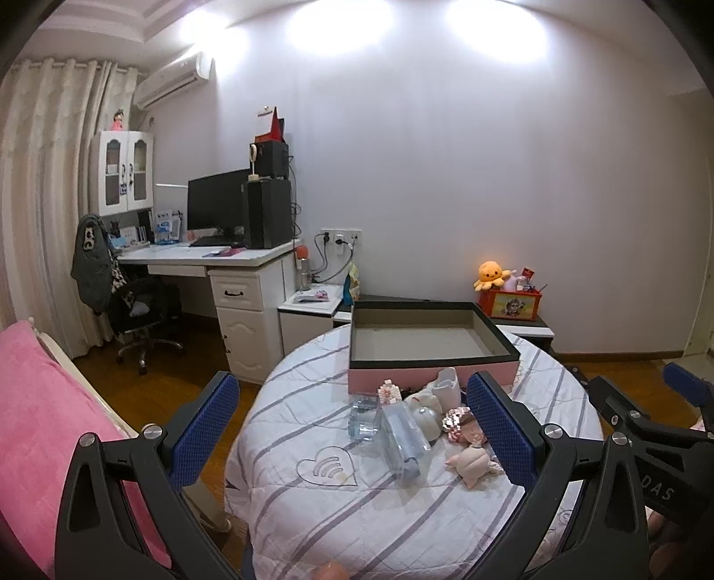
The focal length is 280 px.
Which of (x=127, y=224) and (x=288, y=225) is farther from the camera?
(x=127, y=224)

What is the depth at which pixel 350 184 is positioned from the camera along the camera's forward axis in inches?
59.45

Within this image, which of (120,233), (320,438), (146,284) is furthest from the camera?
(120,233)

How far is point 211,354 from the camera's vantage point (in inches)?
67.10

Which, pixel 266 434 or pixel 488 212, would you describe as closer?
pixel 266 434

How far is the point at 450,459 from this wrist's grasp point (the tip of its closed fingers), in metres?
0.23

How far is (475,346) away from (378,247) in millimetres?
1149

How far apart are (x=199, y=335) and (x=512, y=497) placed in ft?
7.27

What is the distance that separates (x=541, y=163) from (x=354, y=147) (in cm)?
112.8

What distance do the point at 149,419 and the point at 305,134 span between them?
186.5 centimetres

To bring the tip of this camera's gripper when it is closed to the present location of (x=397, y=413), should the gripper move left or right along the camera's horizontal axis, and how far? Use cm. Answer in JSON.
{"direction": "right", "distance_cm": 5.6}

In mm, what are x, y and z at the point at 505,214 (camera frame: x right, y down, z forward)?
(894, -456, 1360)

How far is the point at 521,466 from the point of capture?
6.0 cm

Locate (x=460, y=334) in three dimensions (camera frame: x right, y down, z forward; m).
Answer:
(0.241, 0.090, 0.565)

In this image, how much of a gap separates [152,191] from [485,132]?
2.59 metres

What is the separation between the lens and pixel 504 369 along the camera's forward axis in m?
0.39

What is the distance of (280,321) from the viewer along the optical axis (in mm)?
1449

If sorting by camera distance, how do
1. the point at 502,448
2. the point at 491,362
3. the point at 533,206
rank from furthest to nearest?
the point at 533,206
the point at 491,362
the point at 502,448

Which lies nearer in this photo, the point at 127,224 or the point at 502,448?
the point at 502,448

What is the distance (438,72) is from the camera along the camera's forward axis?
116.5 cm

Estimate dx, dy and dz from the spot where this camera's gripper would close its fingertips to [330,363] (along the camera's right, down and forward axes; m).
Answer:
(-0.036, 0.089, 0.346)

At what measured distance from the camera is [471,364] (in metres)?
0.38

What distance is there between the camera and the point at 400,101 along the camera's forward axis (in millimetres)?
1286

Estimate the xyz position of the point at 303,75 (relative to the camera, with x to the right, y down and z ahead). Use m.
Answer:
(-0.300, -1.391, 1.332)

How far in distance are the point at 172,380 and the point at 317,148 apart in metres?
1.68

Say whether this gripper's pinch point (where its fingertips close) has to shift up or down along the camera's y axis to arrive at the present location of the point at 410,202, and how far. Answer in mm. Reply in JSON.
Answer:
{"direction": "up", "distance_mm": 549}

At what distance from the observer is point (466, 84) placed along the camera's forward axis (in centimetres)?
115.5
